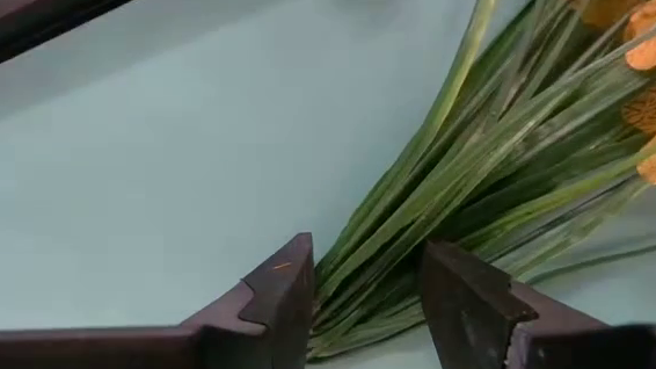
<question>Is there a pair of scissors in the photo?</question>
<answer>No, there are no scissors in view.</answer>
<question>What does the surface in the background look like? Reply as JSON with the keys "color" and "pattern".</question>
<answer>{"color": "pale blue", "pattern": "plain"}</answer>
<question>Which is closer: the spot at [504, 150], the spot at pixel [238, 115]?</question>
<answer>the spot at [504, 150]</answer>
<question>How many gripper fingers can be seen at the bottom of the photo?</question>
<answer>Two fingers</answer>
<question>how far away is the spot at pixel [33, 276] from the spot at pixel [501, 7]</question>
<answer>0.183 meters</answer>
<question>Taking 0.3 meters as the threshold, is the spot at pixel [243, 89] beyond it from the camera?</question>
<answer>no</answer>
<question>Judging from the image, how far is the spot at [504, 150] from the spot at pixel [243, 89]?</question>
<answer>0.080 meters</answer>
